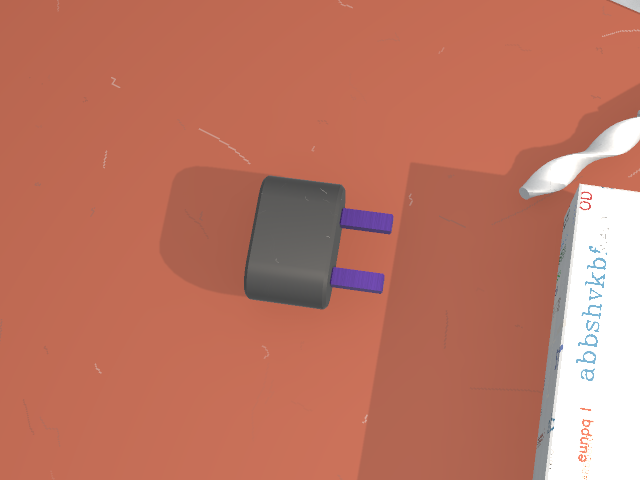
Operator: the charger seen at <305, 243> further than 50 cm from cam
Return JSON.
Robot: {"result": false}
Operator: What's the z-distance of the spot at <272, 161> from the camera, in cm? Return JSON.
Robot: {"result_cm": 39.9}
Operator: How far away from the viewer does the spot at <308, 215> sit, in cm? Return JSON.
Robot: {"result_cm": 36.7}
Operator: what is distance of the spot at <348, 298> to the camera
In cm, please. Return JSON.
Robot: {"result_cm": 38.1}
Operator: What's the z-distance of the spot at <214, 257> from the camera, in cm? Return JSON.
Robot: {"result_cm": 38.9}
Operator: How far is it from the spot at <214, 257> over to the charger seen at <305, 243>, in cm? Return JSON.
Robot: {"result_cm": 4.2}
